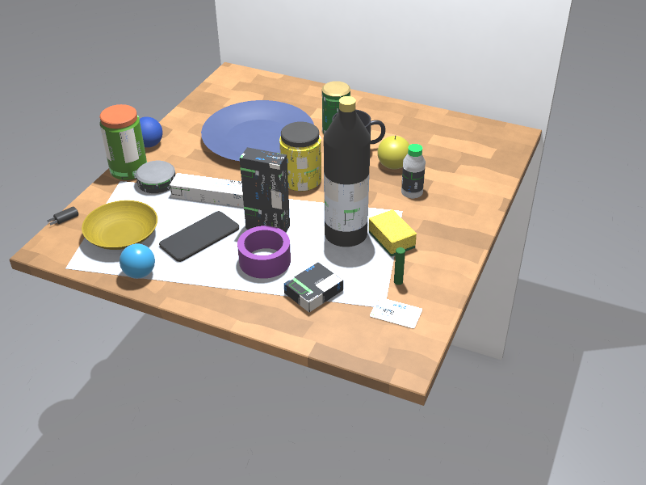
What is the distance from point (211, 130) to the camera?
1.972 m

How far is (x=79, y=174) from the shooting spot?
10.744ft

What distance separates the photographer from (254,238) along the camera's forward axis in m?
1.645

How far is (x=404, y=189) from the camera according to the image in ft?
5.861

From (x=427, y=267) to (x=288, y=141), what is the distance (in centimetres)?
39.6

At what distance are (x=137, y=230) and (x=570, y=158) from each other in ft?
7.041

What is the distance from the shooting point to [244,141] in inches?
77.17

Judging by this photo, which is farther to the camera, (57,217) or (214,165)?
(214,165)

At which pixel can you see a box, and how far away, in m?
(207,189), 1.764 m

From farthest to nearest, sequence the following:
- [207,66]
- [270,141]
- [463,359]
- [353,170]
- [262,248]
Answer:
1. [207,66]
2. [463,359]
3. [270,141]
4. [262,248]
5. [353,170]

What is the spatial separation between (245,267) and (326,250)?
6.74 inches

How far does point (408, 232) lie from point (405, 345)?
268mm

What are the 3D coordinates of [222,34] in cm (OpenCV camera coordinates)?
(-26.7, -55.3, 221.1)

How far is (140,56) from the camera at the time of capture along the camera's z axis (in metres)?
4.014

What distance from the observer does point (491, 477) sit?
220.7cm

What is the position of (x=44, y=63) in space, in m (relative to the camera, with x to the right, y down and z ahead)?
(-1.327, -0.853, 3.967)

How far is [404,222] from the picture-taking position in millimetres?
1666

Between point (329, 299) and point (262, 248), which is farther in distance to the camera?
point (262, 248)
